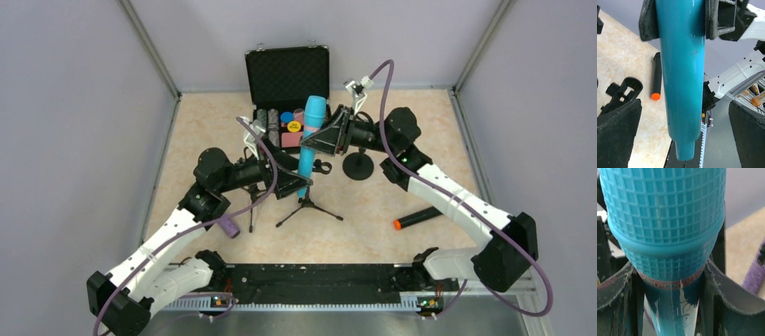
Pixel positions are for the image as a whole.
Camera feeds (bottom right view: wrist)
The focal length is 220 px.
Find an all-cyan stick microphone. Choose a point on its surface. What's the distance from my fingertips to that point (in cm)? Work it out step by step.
Where the fingertips would meet: pixel (673, 257), depth ~ 14.9 cm
All-cyan stick microphone: pixel (659, 195), depth ~ 6.5 cm
Ahead = object depth - fingertip depth = 6.5 - 14.9 = -8.4 cm
Right of the fingertips ~ -0.2 cm
Down from the fingertips ~ -3.0 cm
Straight-line distance = sqrt(ahead**2 + right**2 + down**2) = sqrt((-8.4)**2 + (-0.2)**2 + (-3.0)**2) = 8.9 cm
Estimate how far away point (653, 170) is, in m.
0.060
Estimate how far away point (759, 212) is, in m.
0.723
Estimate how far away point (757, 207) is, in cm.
78.1
